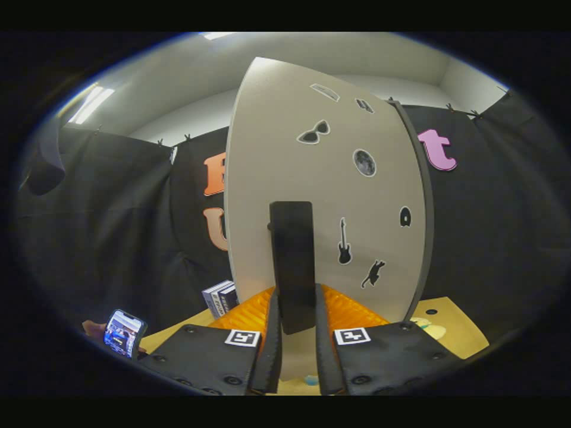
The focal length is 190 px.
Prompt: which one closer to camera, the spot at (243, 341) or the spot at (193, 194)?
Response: spot at (243, 341)

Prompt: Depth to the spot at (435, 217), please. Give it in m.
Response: 0.70

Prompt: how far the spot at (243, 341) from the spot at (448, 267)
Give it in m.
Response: 1.02

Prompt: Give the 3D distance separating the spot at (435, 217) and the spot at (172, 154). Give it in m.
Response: 1.79

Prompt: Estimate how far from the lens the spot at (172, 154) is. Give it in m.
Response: 1.30

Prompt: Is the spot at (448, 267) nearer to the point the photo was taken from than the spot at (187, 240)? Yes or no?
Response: yes

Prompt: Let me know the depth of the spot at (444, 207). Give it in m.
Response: 0.68

